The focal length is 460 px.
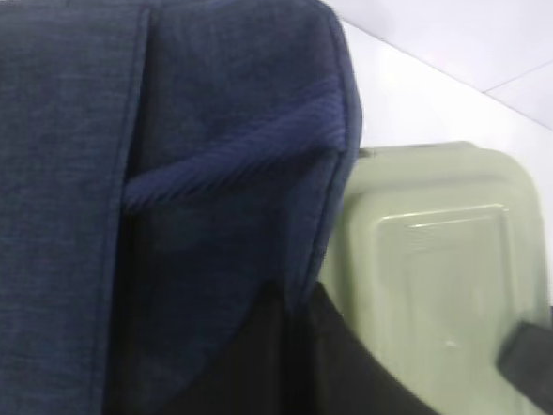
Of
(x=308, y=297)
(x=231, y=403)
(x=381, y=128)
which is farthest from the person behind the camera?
(x=381, y=128)

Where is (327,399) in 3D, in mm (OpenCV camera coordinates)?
(8, 29, 70)

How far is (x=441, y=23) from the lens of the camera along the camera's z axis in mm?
405

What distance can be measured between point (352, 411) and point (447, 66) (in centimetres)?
46.0

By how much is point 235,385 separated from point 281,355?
0.02 m

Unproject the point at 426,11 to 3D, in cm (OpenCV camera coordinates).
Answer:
(12.9, -16.9, 39.3)

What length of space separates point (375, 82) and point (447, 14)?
81 mm

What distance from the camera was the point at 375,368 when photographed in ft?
0.26

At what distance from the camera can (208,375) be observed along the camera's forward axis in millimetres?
77

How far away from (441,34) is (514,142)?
0.18m

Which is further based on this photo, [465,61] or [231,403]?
[465,61]

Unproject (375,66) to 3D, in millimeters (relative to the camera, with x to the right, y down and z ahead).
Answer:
(91, -130, 419)

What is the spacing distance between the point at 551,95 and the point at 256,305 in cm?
51.5

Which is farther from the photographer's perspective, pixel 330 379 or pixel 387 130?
pixel 387 130

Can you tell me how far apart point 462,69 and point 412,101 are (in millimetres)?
75

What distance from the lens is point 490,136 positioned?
1.634ft

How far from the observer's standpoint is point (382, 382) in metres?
0.07

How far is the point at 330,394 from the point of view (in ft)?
0.23

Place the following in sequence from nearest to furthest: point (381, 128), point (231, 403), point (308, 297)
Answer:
point (231, 403) < point (308, 297) < point (381, 128)

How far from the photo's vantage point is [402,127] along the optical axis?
42.4 cm

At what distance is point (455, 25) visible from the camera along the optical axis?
40.6 cm

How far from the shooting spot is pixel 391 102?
1.384 feet

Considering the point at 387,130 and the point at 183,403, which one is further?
the point at 387,130
